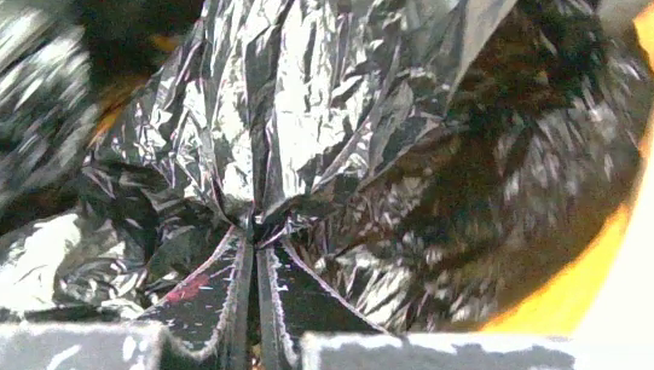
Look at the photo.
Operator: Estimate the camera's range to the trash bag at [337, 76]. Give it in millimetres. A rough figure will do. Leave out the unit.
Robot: 120
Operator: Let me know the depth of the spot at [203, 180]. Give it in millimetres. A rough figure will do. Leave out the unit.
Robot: 124
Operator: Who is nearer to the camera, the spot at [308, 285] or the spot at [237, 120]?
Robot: spot at [308, 285]
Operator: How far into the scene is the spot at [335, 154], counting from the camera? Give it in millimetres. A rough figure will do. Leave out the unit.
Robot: 120
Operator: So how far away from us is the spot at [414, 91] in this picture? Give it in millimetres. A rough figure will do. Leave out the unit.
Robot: 122
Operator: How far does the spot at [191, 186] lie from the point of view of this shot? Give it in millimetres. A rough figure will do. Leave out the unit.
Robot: 126
